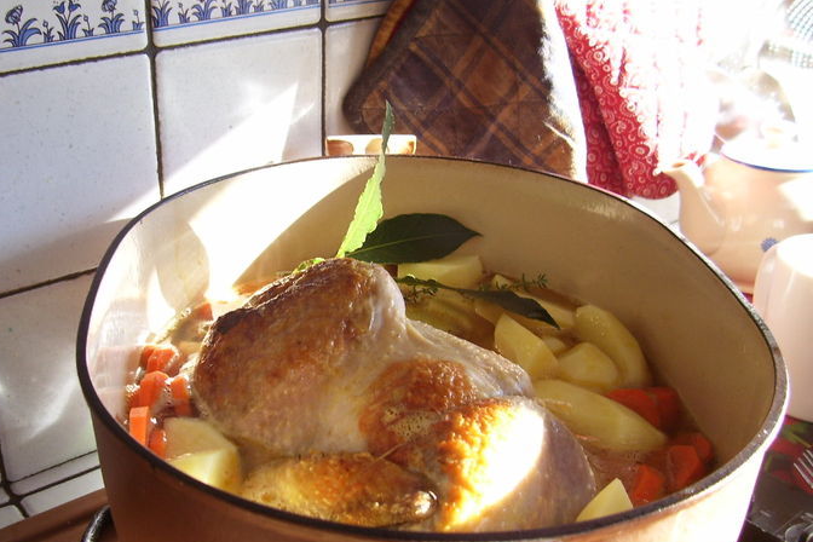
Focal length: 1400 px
Estimate how far from the lens the pot rim near [434, 537] is. Use inches.

19.7 inches

camera to pixel [238, 362] distance pls
Use inches.

25.0 inches

Would the potato wedge near [598, 417] be farther from the viewpoint than pixel [484, 58]?

no

